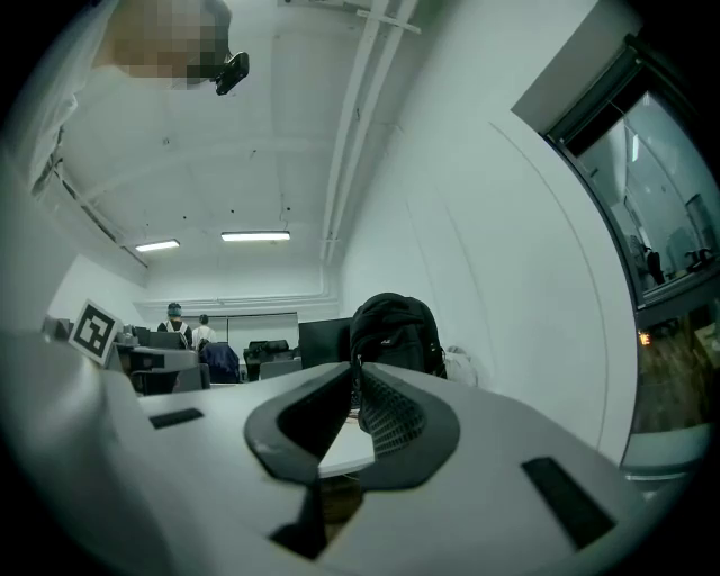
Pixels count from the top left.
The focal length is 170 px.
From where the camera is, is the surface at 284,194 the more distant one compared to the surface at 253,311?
No.
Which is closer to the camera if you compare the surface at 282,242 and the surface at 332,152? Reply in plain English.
The surface at 332,152, by the look of it.
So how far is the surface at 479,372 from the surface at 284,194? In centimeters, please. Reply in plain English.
~319 centimetres
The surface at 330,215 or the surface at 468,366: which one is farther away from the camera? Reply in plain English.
My answer is the surface at 330,215.
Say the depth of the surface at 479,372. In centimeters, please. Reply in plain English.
Around 67 centimetres.
